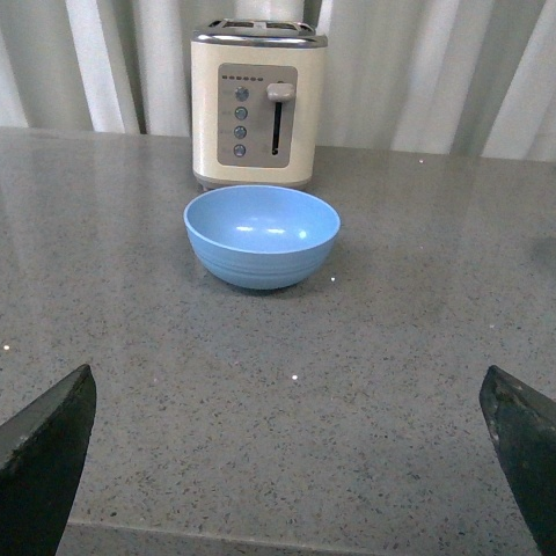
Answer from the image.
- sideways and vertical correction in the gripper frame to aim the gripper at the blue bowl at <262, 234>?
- Right 1.4 cm, down 12.1 cm.
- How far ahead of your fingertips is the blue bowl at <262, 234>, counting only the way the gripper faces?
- 35.4 cm.
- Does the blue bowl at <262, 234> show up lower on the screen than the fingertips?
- No.
